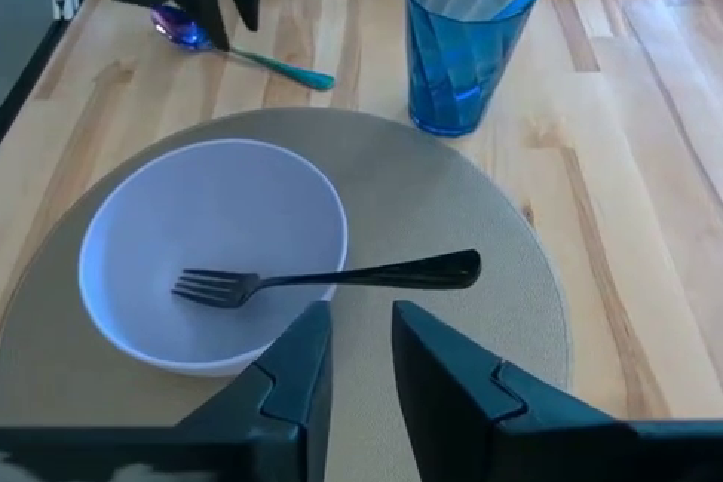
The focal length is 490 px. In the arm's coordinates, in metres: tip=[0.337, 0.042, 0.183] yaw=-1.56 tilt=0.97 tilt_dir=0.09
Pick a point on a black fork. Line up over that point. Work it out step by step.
Black fork: pixel (328, 276)
Spot straight below the gripper: (380, 472)
Gap right in the image ≈ -0.022 m
Gap up in the image ≈ 0.082 m
Image right, in the arm's axes = (cos(yaw), sin(yaw)) = (cos(-1.56), sin(-1.56)) = (0.011, -1.000)
Image up, in the arm's axes = (-sin(yaw), cos(yaw)) = (1.000, 0.011)
Move = gap right · image right + gap up · image up = -0.022 · (0.011, -1.000) + 0.082 · (1.000, 0.011) = (0.082, 0.023) m
Target = tip + move = (0.337, 0.042) + (0.082, 0.023) = (0.419, 0.065) m
Distance to move = √(0.082² + 0.023²) = 0.085 m
Lined up already (within 0.02 m)? 0.085 ≥ 0.02, so no
